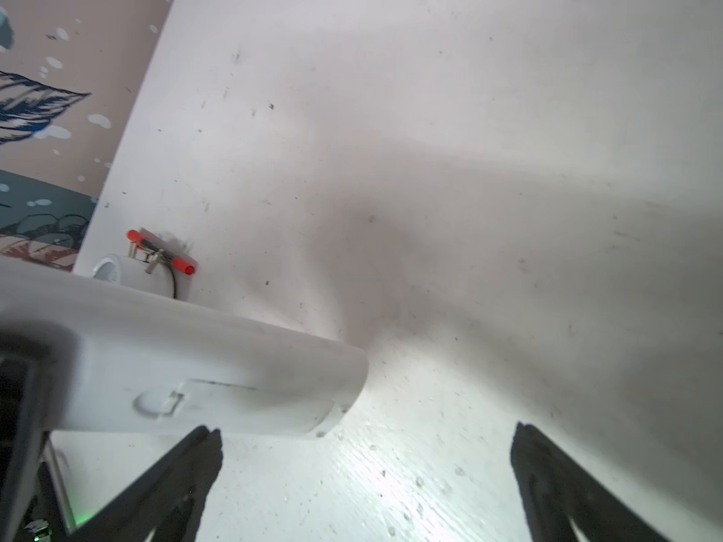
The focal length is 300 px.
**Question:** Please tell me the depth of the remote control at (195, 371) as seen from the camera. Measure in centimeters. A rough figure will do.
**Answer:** 10 cm

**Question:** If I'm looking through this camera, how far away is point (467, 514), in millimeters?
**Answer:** 140 mm

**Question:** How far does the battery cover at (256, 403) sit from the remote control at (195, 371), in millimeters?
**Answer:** 26 mm

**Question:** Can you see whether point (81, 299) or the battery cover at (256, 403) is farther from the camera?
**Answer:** the battery cover at (256, 403)

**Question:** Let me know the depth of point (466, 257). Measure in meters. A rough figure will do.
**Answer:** 0.16 m

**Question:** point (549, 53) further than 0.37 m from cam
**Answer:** nope

